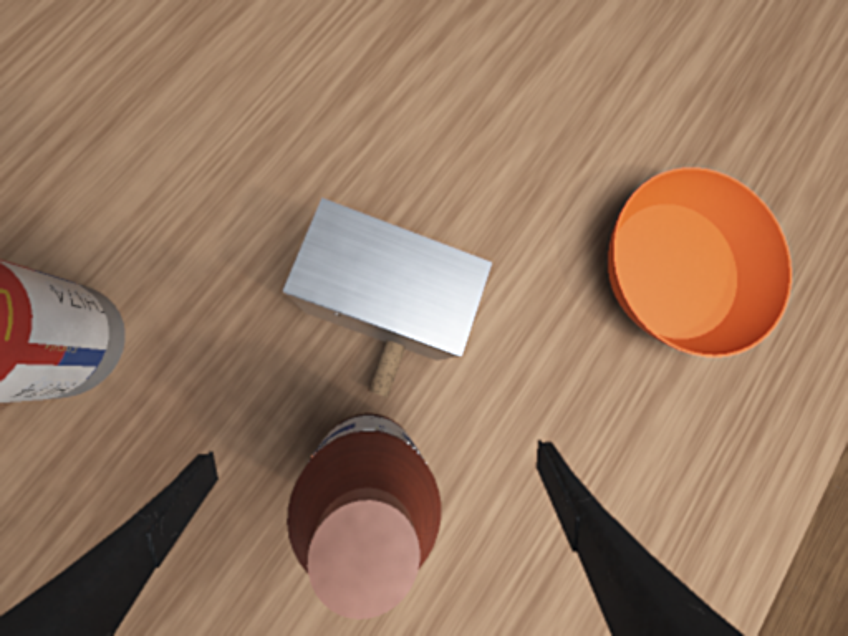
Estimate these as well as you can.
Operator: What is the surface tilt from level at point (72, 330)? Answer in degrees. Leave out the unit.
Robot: 90
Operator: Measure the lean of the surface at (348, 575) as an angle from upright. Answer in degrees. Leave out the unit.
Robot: 90
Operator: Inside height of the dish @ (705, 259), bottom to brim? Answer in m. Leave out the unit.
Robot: 0.025
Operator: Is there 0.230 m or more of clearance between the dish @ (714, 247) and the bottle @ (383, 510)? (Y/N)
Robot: N
